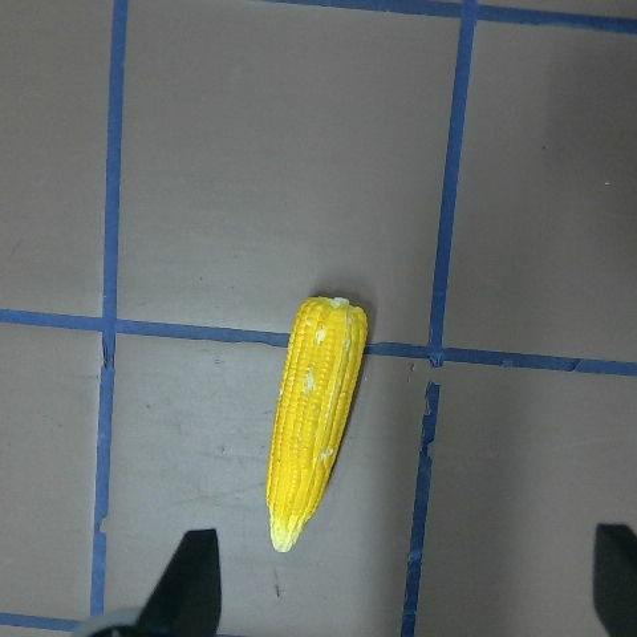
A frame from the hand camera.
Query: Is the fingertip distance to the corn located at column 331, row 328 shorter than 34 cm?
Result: Yes
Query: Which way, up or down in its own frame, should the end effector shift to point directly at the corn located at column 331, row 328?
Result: Up
